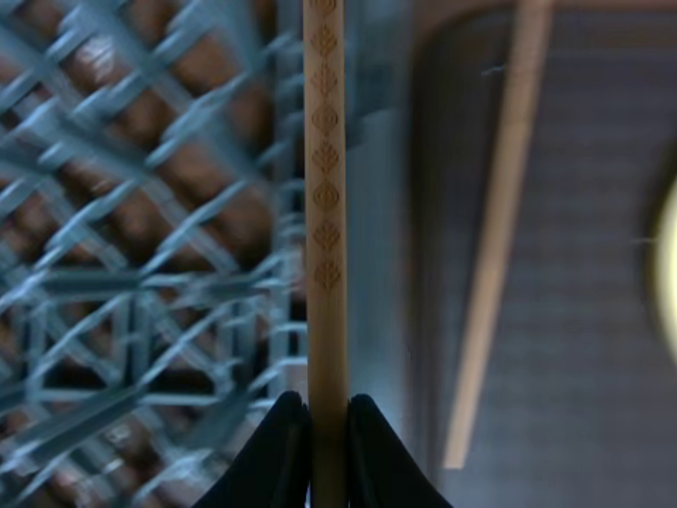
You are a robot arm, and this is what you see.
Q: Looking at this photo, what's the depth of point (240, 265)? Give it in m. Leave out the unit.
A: 0.216
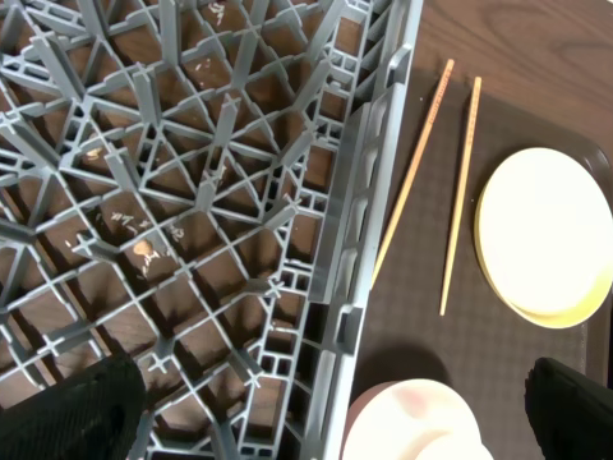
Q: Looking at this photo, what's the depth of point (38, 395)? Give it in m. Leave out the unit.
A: 0.074
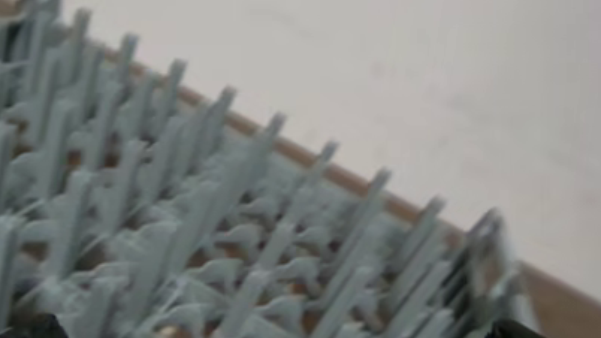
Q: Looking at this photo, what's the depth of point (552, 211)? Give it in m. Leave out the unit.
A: 0.603
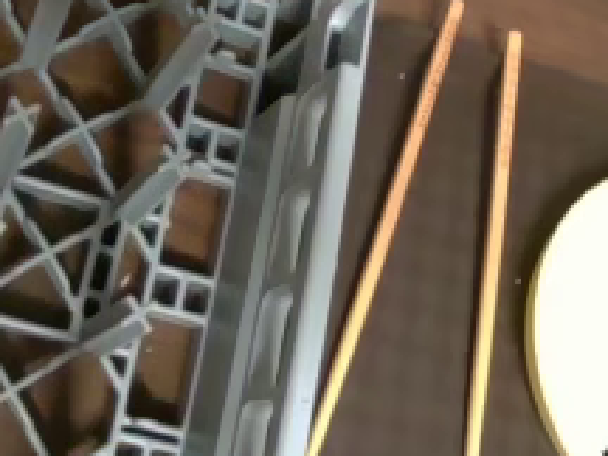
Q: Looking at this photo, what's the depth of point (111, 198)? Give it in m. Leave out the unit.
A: 0.366
